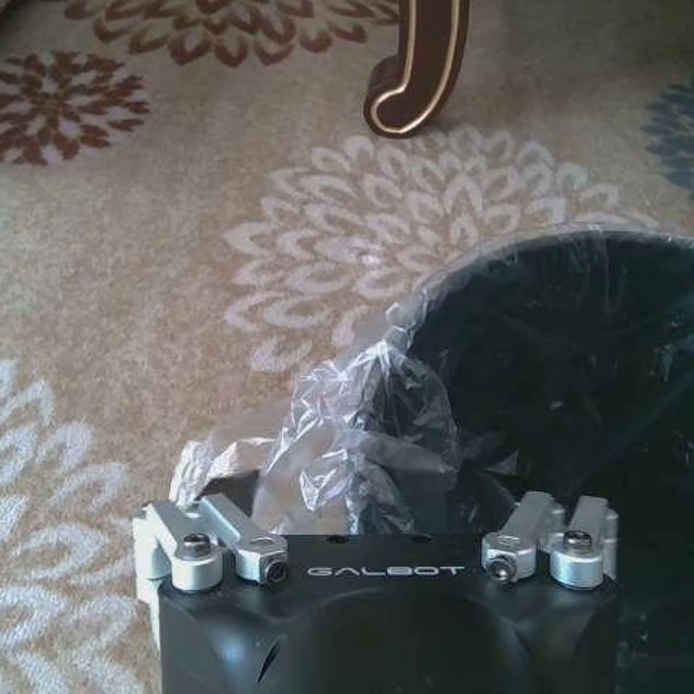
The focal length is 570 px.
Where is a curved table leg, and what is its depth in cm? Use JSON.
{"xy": [421, 65], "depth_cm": 59.1}
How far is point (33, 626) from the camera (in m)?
0.37
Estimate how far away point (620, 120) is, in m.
0.71
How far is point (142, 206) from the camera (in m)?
0.58
